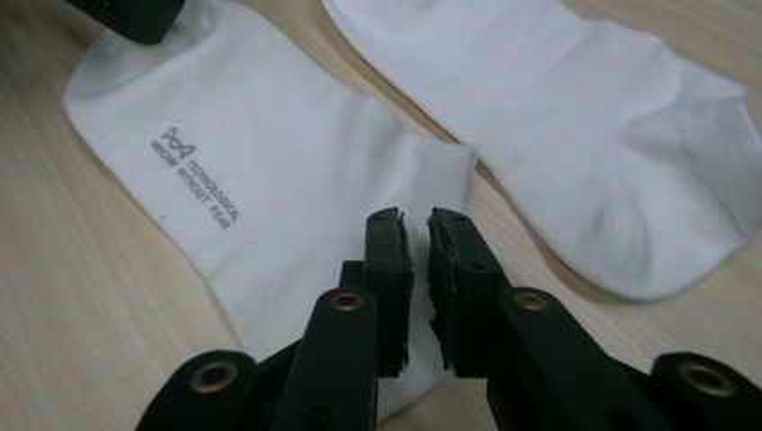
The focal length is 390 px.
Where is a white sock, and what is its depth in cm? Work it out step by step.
Pixel: (257, 157)
Opposite edges: (216, 293), (345, 88)
Span in the image = √((345 - 216)² + (293 - 88)²) = 242 px
Actual span ≈ 8.6 cm
Depth = focal length × actual span / span in the image = 390 × 8.6 / 242 = 13.9 cm
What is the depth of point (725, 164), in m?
0.116
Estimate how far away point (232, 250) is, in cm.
12.5
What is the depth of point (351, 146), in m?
0.137
